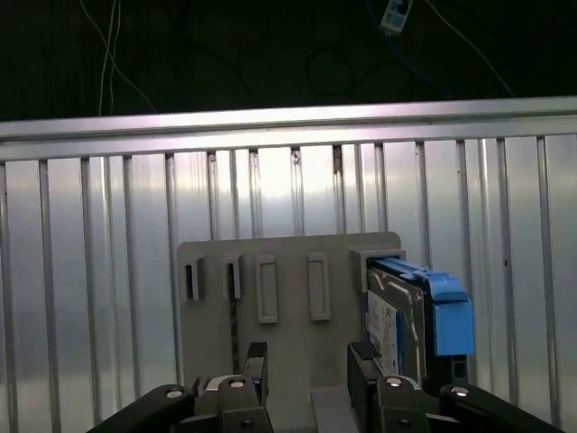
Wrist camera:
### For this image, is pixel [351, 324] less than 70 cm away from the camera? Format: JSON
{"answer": true}

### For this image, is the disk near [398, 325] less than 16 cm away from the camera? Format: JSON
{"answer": false}

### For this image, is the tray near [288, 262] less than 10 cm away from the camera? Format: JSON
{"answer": false}

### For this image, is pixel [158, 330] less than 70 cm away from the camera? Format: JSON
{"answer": true}

